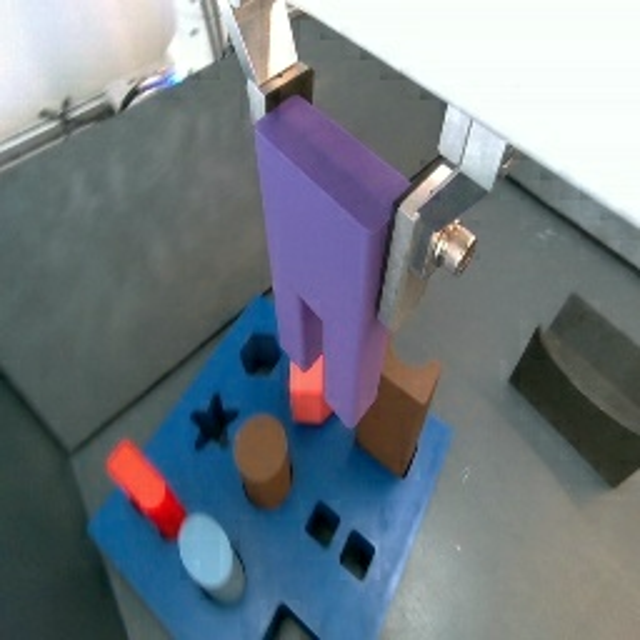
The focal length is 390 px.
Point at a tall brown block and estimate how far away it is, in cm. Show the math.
Position in the image: (261, 451)
Endpoints: (238, 465), (288, 458)
Span in the image = √((288 - 238)² + (465 - 458)²) = 50 px
Actual span ≈ 3.7 cm
Distance from the camera = focal length × actual span / span in the image = 390 × 3.7 / 50 = 28.9 cm
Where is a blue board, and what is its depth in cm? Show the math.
Position in the image: (343, 588)
Endpoints: (163, 428), (394, 590)
Span in the image = √((394 - 163)² + (590 - 428)²) = 282 px
Actual span ≈ 22.5 cm
Distance from the camera = focal length × actual span / span in the image = 390 × 22.5 / 282 = 31.1 cm
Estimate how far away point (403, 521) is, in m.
0.32
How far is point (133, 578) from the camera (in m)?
0.30
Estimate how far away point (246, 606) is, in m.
0.29
